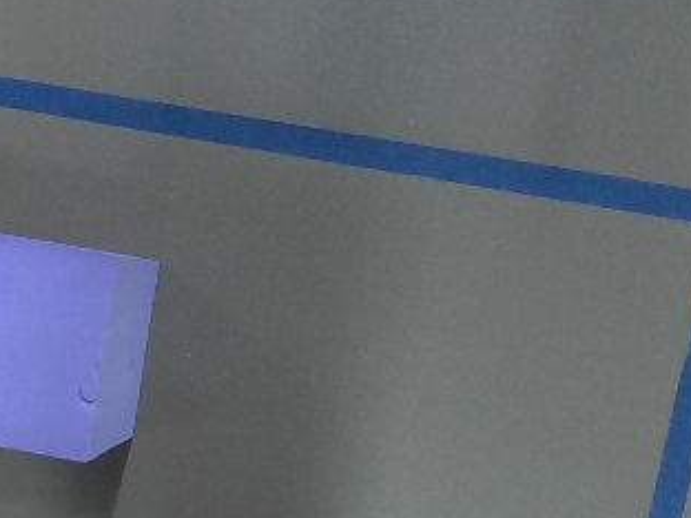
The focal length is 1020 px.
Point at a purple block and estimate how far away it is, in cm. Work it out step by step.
Location: (21, 370)
Edge pixels: (3, 447), (40, 240)
Apparent span = √((40 - 3)² + (447 - 240)²) = 210 px
Actual span ≈ 5.9 cm
Distance from the camera = focal length × actual span / apparent span = 1020 × 5.9 / 210 = 28.7 cm
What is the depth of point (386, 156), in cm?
32.8
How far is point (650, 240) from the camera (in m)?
0.317
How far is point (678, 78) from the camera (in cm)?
31.3
